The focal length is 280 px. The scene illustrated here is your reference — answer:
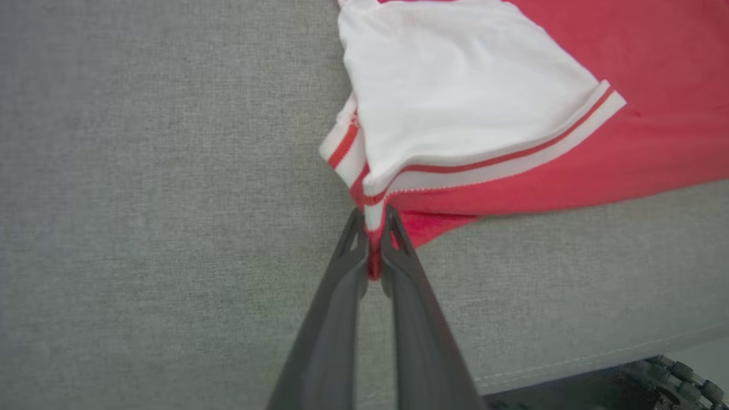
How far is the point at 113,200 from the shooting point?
4.72 inches

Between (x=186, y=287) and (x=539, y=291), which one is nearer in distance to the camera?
(x=186, y=287)

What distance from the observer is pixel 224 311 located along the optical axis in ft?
0.399

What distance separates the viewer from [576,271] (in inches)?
5.78

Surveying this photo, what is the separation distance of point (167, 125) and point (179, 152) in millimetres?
15

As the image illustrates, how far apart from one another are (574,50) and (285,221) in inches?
7.84

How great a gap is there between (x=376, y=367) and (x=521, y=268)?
8.7 centimetres

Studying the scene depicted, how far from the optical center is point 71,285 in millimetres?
113

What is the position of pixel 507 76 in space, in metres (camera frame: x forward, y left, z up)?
(0.154, -0.080, 0.066)

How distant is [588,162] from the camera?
15.7 centimetres

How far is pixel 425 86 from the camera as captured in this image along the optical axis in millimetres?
143

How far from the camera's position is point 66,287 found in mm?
113

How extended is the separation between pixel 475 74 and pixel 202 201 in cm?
15.2

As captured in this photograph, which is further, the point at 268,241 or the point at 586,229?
the point at 586,229

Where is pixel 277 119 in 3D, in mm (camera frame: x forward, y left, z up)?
(135, 42, 37)

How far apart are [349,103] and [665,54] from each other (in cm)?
22.4

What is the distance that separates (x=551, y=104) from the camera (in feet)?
0.513

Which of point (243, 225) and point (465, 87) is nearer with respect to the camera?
point (243, 225)

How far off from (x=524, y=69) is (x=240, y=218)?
0.171m

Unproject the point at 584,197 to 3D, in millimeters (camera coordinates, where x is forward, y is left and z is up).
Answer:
(155, -125, -1)

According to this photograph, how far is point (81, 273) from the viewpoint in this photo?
0.114 metres
